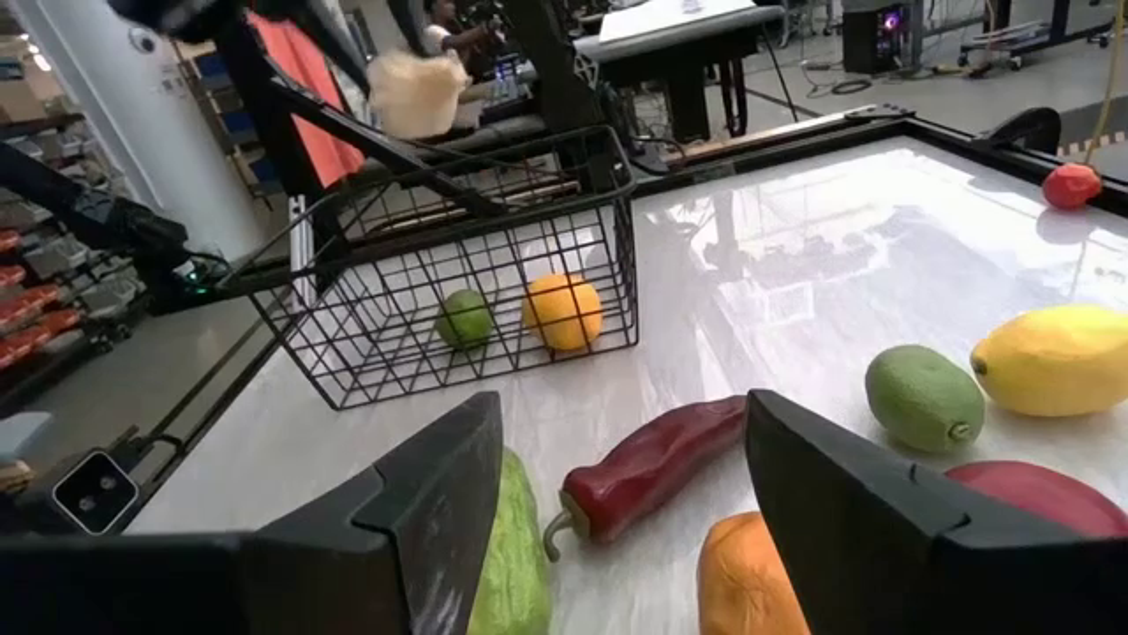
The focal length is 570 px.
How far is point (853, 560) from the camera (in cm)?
7.1
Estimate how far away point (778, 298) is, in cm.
42.5
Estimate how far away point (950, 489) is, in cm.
6.7
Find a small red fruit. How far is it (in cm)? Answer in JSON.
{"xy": [1070, 186], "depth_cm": 42.3}
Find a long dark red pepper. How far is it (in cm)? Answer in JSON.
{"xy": [617, 491], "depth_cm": 25.9}
